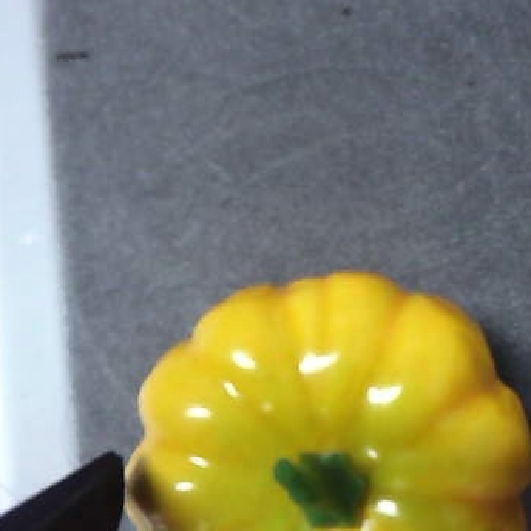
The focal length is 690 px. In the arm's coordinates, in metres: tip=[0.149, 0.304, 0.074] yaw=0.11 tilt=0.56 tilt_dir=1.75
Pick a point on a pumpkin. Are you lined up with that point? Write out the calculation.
Pumpkin: pixel (332, 471)
Going straight down, the gripper lands at: (346, 473)
Offset right in the image ≈ -0.003 m
Offset up in the image ≈ 0.001 m
Image right, in the arm's axes = (cos(yaw), sin(yaw)) = (cos(0.11), sin(0.11)) = (0.994, 0.110)
Image up, in the arm's axes = (-sin(yaw), cos(yaw)) = (-0.110, 0.994)
Move = offset right × image right + offset up × image up = -0.003 × (0.994, 0.110) + 0.001 × (-0.110, 0.994) = (-0.003, 0.001) m
New position = tip + move = (0.149, 0.304) + (-0.003, 0.001) = (0.146, 0.305) m
Length of the move = √((-0.003)² + 0.001²) = 0.003 m
Lined up (within 0.02 m)? 0.003 < 0.02, so yes
